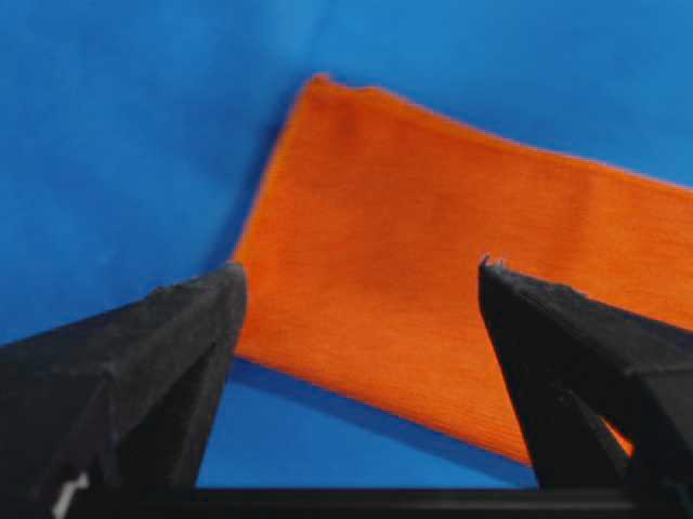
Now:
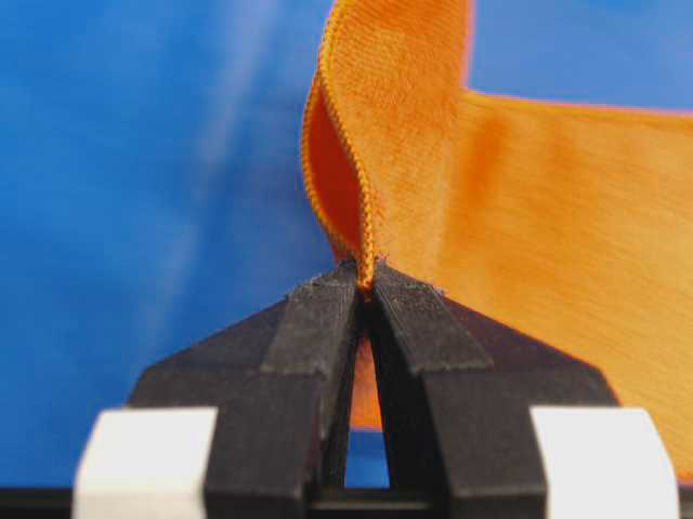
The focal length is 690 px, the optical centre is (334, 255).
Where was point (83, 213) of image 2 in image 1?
[114, 174]
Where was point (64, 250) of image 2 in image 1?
[91, 202]
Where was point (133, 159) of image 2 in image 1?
[165, 137]
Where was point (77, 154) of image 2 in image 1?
[115, 125]
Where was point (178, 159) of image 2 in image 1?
[205, 143]
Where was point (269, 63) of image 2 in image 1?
[295, 77]
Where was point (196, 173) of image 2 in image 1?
[220, 156]
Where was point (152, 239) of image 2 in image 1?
[173, 205]
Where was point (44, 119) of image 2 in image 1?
[89, 92]
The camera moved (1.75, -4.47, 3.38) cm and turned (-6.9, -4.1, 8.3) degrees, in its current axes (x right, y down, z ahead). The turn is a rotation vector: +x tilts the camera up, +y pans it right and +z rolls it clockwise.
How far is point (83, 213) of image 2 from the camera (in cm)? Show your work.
In image 1: (114, 174)
Lens distortion: small
Without the rotation = (114, 174) rotated by (6.9, 4.1, -8.3) degrees = (148, 120)
Disparity in y = 120 − 213 = -93 px
Pixels from centre = 120 − 255 = -135 px
Depth = (focal length × move down − pixels from centre × move ahead) ÷ disparity = (690 × (-4.47) − (-135) × 3.38) ÷ (-93) = (-3084.3 − (-456.3)) ÷ (-93) = -2628 ÷ (-93) = 28.3 cm
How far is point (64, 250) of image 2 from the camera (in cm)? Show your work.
In image 1: (91, 202)
Lens distortion: small
Without the rotation = (91, 202) rotated by (6.9, 4.1, -8.3) degrees = (131, 152)
Disparity in y = 152 − 250 = -98 px
Pixels from centre = 152 − 255 = -103 px
Depth = (focal length × move down − pixels from centre × move ahead) ÷ disparity = (690 × (-4.47) − (-103) × 3.38) ÷ (-98) = (-3084.3 − (-348.14)) ÷ (-98) = -2736.16 ÷ (-98) = 27.9 cm
